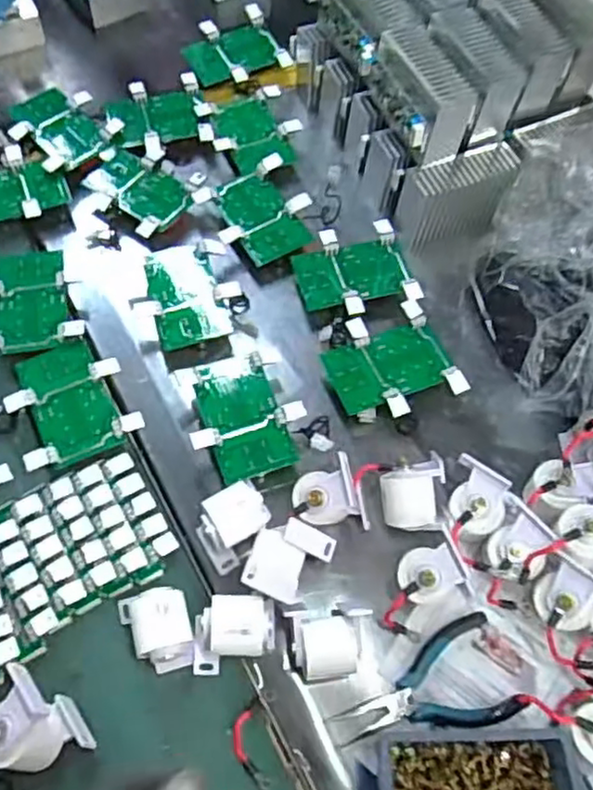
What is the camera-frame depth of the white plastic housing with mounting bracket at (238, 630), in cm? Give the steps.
Edge pixels: (195, 633), (274, 633)
Real size across the line of sight ≈ 6.3 cm
Size in pixels = 274 - 195 = 79 px
Focal length ≈ 660 px
Distance = focal length * real size / size in pixels = 660 * 6.3 / 79 = 52.6 cm
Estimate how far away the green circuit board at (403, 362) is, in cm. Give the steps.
Edge pixels: (325, 380), (467, 380)
Real size across the line of sight ≈ 14.1 cm
Size in pixels = 467 - 325 = 142 px
Distance = focal length * real size / size in pixels = 660 * 14.1 / 142 = 65.5 cm
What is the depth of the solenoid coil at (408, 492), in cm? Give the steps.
Edge pixels: (433, 453), (433, 530)
Real size across the line of sight ≈ 6.9 cm
Size in pixels = 530 - 453 = 77 px
Distance = focal length * real size / size in pixels = 660 * 6.9 / 77 = 59.1 cm
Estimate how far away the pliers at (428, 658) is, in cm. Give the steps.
Edge pixels: (330, 720), (528, 703)
Real size across the line of sight ≈ 15.8 cm
Size in pixels = sqrt((528 - 330)^2 + (720 - 703)^2) = 199 px
Distance = focal length * real size / size in pixels = 660 * 15.8 / 199 = 52.4 cm
